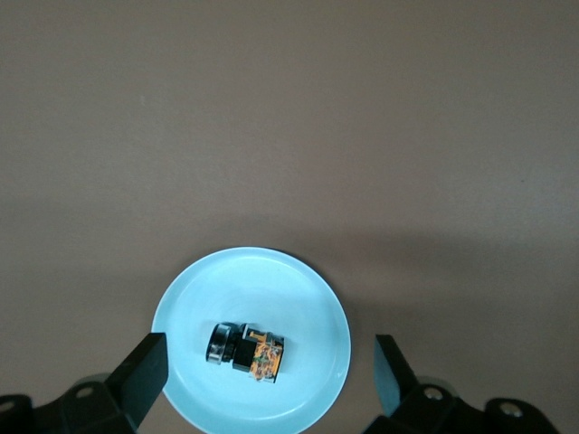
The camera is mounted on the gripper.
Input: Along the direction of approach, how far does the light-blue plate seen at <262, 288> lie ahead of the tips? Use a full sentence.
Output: The fingertips would draw even with the light-blue plate seen at <262, 288> after a forward move of 6.8 in.
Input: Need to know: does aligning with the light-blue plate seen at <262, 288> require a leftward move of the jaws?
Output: yes
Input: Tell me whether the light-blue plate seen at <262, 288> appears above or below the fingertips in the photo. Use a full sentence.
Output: The light-blue plate seen at <262, 288> appears above the fingertips in the photo.
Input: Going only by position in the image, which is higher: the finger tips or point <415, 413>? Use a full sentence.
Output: In the image, the finger tips appear higher than point <415, 413>.
